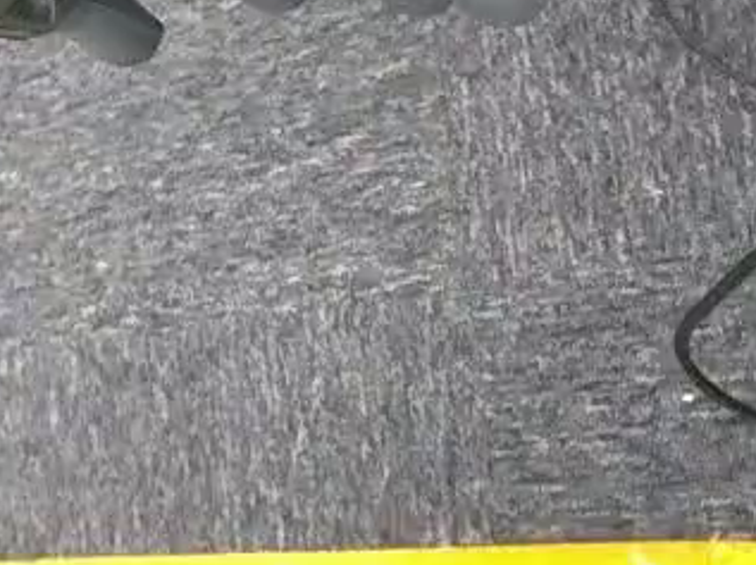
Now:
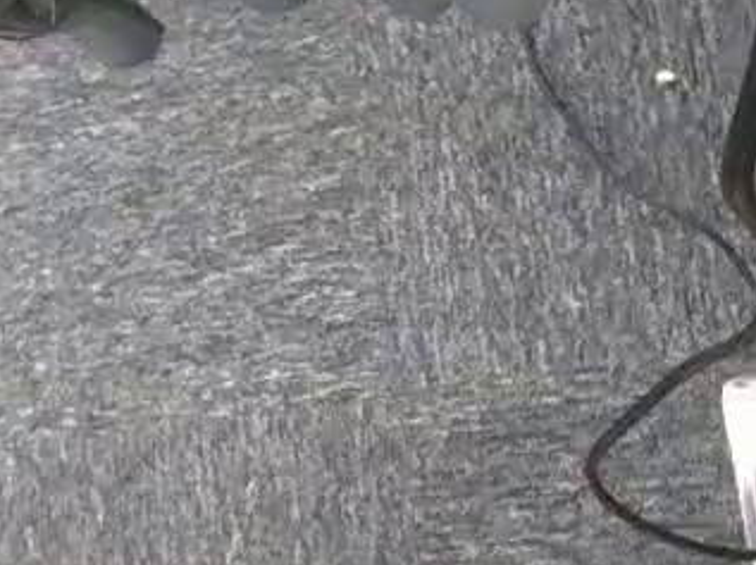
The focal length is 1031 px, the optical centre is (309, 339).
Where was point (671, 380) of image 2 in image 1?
out of view
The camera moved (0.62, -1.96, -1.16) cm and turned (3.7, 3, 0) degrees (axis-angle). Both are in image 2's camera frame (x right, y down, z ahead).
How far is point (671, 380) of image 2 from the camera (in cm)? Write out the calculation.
Same point in image 1: out of view, so can't triangulate
Estimated depth ≈ 46.1 cm
